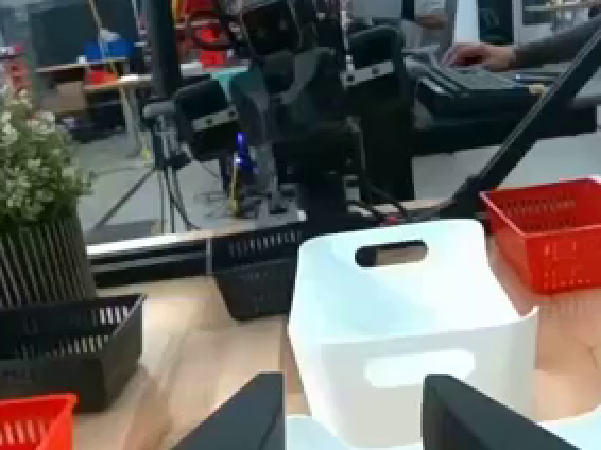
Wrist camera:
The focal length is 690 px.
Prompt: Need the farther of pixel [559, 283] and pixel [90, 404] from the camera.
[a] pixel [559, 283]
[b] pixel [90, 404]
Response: [a]

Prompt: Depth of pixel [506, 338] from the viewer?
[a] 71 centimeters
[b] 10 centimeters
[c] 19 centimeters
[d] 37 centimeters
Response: [d]

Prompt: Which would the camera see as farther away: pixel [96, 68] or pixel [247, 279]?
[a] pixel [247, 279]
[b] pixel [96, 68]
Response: [b]

